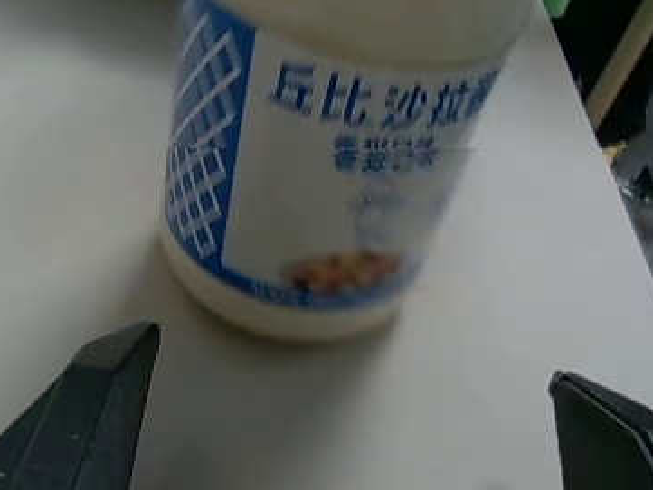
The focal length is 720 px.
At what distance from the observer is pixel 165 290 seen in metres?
0.156

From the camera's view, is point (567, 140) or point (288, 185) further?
point (567, 140)

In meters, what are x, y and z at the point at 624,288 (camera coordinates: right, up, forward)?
(0.079, -0.012, 0.190)

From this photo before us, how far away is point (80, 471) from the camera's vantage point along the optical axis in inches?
2.83

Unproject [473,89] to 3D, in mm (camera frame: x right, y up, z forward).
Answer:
(24, 26, 123)

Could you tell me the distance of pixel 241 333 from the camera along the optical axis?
153 millimetres

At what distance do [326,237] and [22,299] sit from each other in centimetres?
6.5

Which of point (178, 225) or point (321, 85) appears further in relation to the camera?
point (178, 225)

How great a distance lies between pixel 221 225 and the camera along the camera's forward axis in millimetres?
137

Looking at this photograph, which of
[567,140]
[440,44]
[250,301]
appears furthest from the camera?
[567,140]

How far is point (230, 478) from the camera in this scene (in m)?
0.126

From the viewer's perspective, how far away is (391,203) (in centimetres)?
13.1

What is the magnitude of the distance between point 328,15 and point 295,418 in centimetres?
7.4

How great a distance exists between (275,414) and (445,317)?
1.97 inches

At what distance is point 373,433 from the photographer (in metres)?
0.138

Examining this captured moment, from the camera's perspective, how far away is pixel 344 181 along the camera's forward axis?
125mm

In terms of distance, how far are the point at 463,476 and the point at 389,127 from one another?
67 mm

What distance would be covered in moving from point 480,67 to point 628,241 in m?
0.110

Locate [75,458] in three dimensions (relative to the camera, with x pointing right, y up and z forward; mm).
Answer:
(-27, -22, 73)

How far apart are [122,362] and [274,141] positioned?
0.048 metres

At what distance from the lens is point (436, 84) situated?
0.117 meters

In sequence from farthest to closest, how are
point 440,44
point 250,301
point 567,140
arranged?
1. point 567,140
2. point 250,301
3. point 440,44
